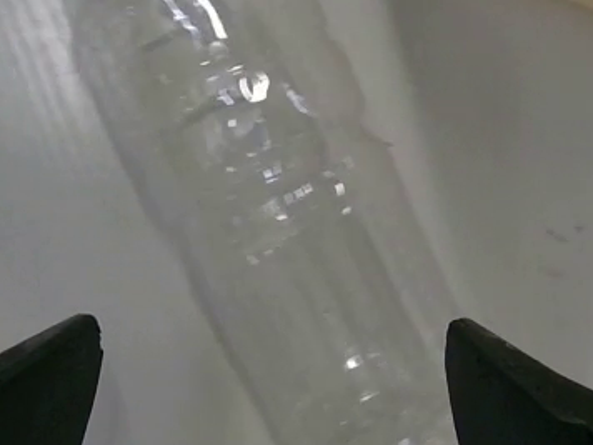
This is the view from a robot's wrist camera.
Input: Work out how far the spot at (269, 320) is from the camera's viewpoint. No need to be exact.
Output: ~22 centimeters.
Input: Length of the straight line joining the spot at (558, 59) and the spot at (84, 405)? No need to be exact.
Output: ~21 centimeters.
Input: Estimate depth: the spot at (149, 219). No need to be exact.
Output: ~21 centimeters.
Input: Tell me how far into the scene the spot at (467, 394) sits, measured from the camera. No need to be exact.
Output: ~13 centimeters.
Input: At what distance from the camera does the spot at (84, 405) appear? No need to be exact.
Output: ~14 centimeters.
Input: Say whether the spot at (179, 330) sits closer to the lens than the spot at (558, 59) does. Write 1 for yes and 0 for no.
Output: 1
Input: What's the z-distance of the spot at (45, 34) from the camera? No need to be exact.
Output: ~20 centimeters.
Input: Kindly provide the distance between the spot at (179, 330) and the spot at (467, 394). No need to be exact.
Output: ~11 centimeters.
